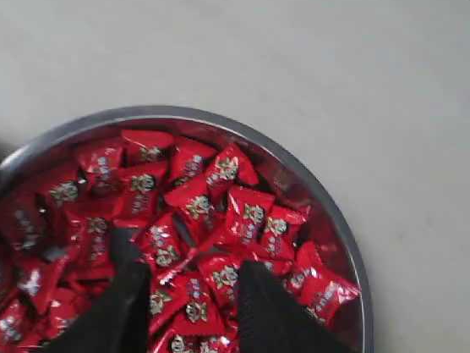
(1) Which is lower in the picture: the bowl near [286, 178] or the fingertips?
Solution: the fingertips
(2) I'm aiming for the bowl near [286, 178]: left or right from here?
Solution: right
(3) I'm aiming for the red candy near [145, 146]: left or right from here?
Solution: left
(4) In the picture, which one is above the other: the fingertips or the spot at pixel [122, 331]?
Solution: the fingertips
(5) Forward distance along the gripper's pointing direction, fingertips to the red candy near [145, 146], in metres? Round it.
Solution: 0.13 m
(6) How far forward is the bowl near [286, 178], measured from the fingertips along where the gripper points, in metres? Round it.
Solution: 0.13 m
